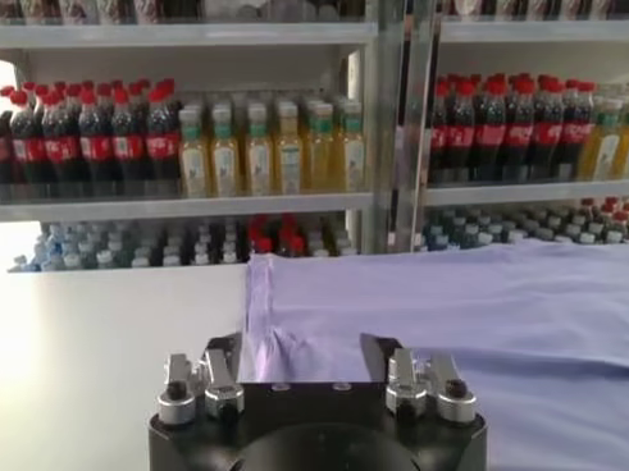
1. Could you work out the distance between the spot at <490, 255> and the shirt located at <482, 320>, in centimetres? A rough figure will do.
14
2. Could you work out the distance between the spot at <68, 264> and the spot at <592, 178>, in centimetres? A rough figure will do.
127
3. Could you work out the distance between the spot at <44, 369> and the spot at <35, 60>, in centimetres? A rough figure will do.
114
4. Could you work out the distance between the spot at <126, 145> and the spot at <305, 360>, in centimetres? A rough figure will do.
75
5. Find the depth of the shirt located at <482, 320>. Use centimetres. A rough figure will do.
36
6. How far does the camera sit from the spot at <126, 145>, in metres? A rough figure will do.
0.87
